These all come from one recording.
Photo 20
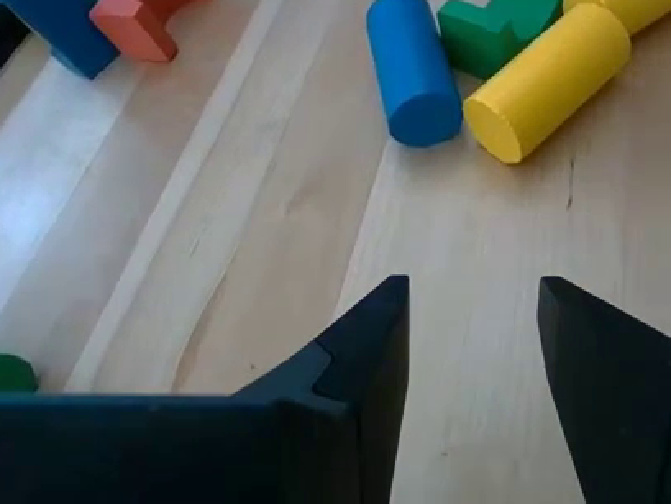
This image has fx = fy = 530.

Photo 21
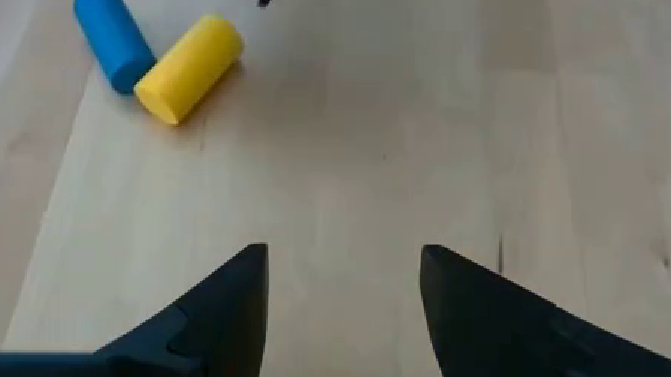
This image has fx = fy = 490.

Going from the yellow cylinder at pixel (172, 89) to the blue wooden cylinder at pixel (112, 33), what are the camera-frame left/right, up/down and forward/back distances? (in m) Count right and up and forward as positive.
[-0.035, 0.032, 0.009]
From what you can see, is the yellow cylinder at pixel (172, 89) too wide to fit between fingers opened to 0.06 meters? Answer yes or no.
no
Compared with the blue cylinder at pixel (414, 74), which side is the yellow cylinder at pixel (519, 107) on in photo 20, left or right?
right
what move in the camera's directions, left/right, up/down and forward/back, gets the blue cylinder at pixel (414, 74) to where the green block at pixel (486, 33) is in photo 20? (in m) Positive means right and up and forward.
[0.027, 0.018, 0.008]
